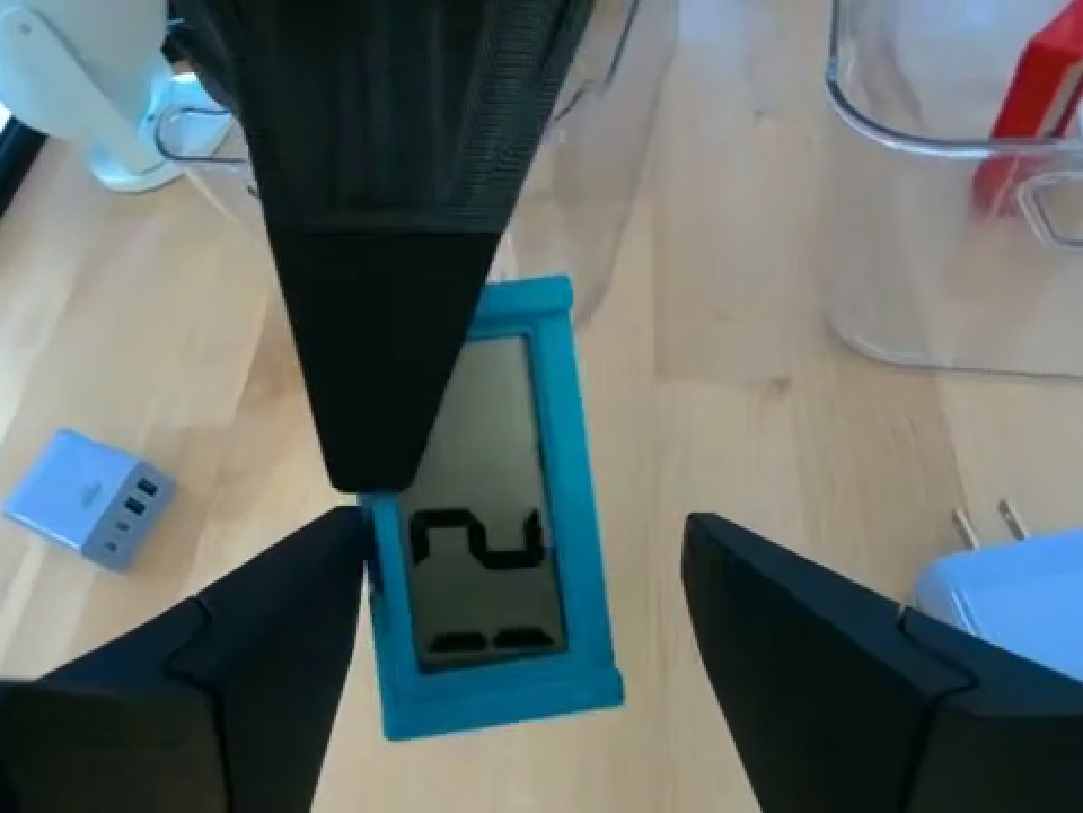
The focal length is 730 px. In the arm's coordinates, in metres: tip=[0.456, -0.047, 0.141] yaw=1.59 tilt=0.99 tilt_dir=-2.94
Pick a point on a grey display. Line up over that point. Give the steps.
Grey display: at (492, 531)
Going straight down, the gripper lands at: (521, 541)
Offset right in the image ≈ -0.002 m
Offset up in the image ≈ -0.001 m
Image right, in the arm's axes = (cos(yaw), sin(yaw)) = (cos(1.59), sin(1.59)) = (-0.019, 1.000)
Image up, in the arm's axes = (-sin(yaw), cos(yaw)) = (-1.000, -0.019)
Move = offset right × image right + offset up × image up = -0.002 × (-0.019, 1.000) + (-0.001) × (-1.000, -0.019) = (0.001, -0.002) m
Goal = tip + move = (0.456, -0.047) + (0.001, -0.002) = (0.457, -0.049) m
Length of the move = √(0.001² + (-0.002)²) = 0.002 m
Already lined up (within 0.02 m)? 0.002 < 0.02, so yes
